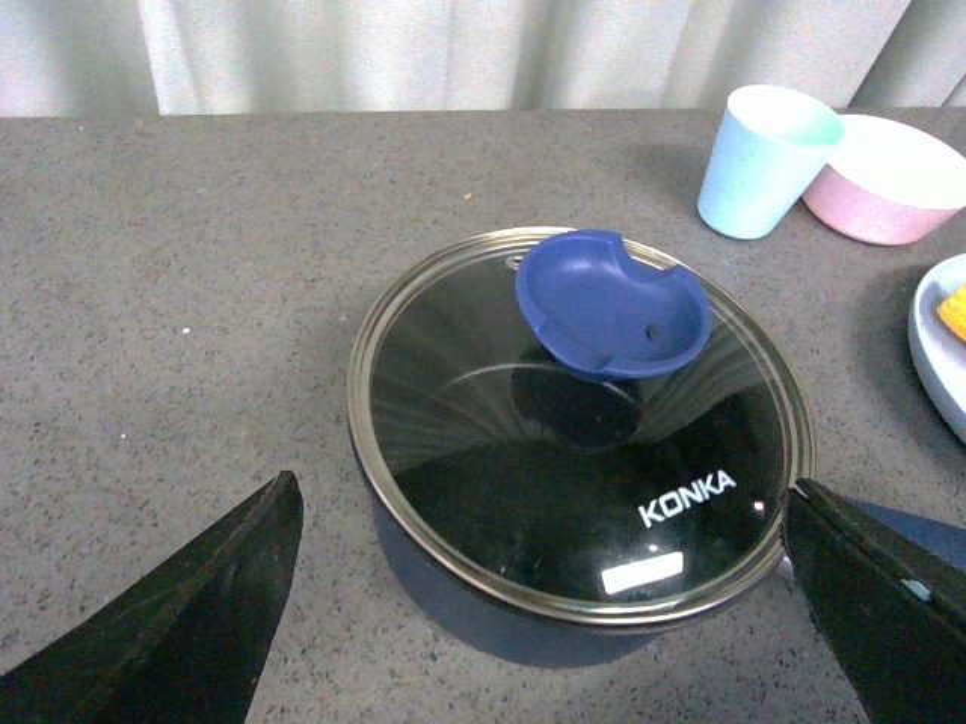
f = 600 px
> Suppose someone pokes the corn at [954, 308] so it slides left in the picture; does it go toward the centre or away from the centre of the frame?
toward the centre
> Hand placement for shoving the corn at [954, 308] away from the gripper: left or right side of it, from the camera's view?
left
